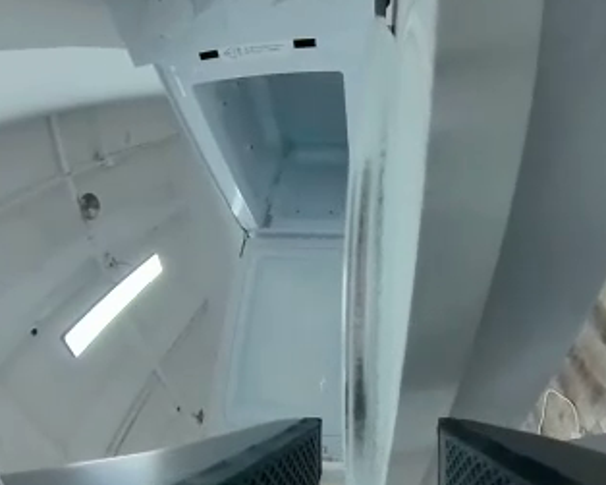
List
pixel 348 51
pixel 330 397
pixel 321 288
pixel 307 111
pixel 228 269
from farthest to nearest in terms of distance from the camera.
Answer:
pixel 228 269 > pixel 307 111 > pixel 321 288 > pixel 330 397 > pixel 348 51

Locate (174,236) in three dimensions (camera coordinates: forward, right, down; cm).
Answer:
(391.8, -170.3, -9.7)

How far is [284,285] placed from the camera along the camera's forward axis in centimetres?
50.6

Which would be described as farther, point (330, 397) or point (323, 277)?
point (323, 277)

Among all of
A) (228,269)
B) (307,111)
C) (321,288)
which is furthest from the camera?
(228,269)

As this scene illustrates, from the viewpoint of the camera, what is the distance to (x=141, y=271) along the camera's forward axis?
2695 millimetres

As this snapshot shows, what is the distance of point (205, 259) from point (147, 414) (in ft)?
7.245

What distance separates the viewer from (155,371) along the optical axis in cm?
352.1

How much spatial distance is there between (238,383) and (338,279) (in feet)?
0.770

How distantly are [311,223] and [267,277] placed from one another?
127 millimetres

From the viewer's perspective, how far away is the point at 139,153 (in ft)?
10.229

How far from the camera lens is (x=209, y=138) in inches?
15.55

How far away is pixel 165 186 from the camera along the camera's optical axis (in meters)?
3.635

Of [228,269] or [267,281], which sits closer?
[267,281]

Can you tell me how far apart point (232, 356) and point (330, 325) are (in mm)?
168

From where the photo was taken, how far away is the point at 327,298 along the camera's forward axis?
47.7cm

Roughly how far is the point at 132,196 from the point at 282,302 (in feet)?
10.550

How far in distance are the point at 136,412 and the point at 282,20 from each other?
408.0cm

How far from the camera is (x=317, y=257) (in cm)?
51.7

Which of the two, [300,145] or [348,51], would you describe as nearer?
[348,51]

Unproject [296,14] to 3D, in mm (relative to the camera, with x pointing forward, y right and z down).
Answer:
(232, -16, -200)

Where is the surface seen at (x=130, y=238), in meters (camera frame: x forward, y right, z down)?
(3.106, -1.868, -0.074)

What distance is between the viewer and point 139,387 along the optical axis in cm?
322.5
